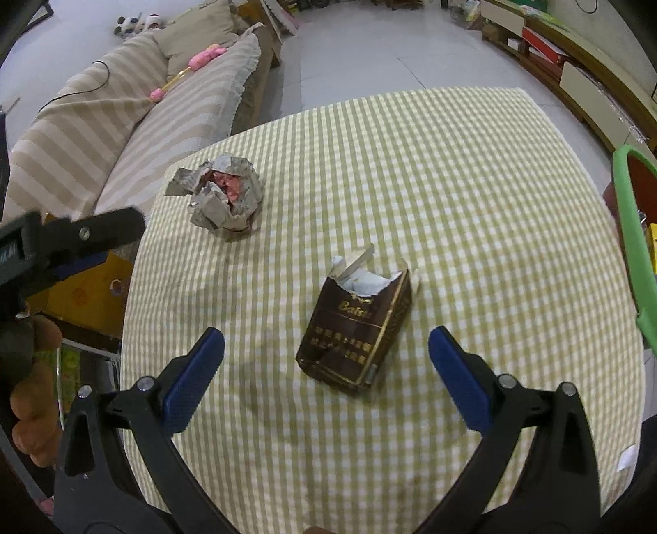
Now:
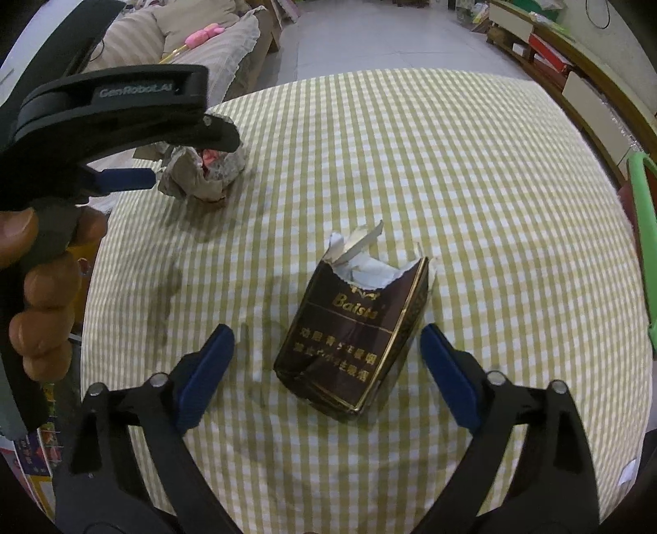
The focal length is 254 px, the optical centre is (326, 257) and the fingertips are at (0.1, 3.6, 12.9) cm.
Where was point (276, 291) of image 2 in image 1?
[295, 300]
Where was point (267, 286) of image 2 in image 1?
[288, 297]
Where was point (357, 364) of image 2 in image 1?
[357, 351]
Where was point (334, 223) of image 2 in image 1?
[338, 245]
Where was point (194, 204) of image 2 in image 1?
[223, 233]
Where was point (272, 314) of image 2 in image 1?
[294, 318]
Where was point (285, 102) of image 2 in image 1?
[292, 135]
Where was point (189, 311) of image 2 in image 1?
[224, 320]
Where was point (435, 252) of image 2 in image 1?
[421, 263]
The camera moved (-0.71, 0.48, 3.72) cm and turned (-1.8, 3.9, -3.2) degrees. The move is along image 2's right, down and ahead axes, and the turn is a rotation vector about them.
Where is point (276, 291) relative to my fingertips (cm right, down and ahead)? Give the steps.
In image 1: (295, 300)
Lens distortion: small
With the camera's turn undone = (295, 300) rotated by (1.8, -3.9, 3.2) degrees = (275, 290)
Disparity in x = 275 - 276 = -1 px, too small to triangulate
Estimated depth ≈ 13.5 cm
Right of the camera = (x - centre x) × depth / focal length = (276 - 326) × 13.5 / 254 = -2.7 cm
Down from the camera = (y - centre y) × depth / focal length = (291 - 257) × 13.5 / 254 = 1.8 cm
From the fingertips = (right, down, depth) - fingertips = (-2.7, 1.8, 13.5) - (0.1, 3.6, 12.9) = (-2.8, -1.8, 0.6) cm
Between the fingers? maybe
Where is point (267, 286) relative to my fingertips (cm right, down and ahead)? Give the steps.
In image 1: (288, 297)
Lens distortion: small
With the camera's turn undone = (288, 297) rotated by (1.8, -3.9, 3.2) degrees = (268, 287)
Disparity in x = 268 - 267 = 1 px, too small to triangulate
Estimated depth ≈ 13.7 cm
Right of the camera = (x - centre x) × depth / focal length = (267 - 326) × 13.7 / 254 = -3.2 cm
Down from the camera = (y - centre y) × depth / focal length = (286 - 257) × 13.7 / 254 = 1.6 cm
From the fingertips = (right, down, depth) - fingertips = (-3.2, 1.6, 13.7) - (0.1, 3.6, 12.9) = (-3.3, -2.0, 0.8) cm
Between the fingers? maybe
